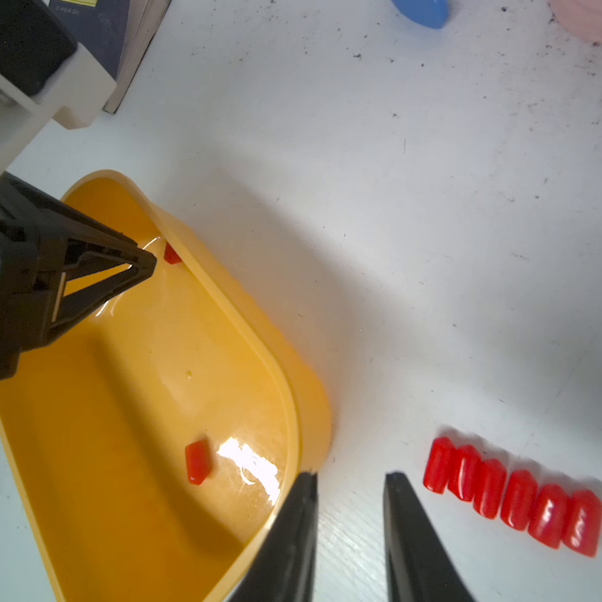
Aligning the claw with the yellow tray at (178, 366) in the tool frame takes 122 mm to the left and 64 mm down.
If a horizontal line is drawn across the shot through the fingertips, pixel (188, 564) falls below it.
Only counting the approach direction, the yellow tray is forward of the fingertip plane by 137 mm.
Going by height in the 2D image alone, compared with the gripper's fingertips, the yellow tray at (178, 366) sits higher.
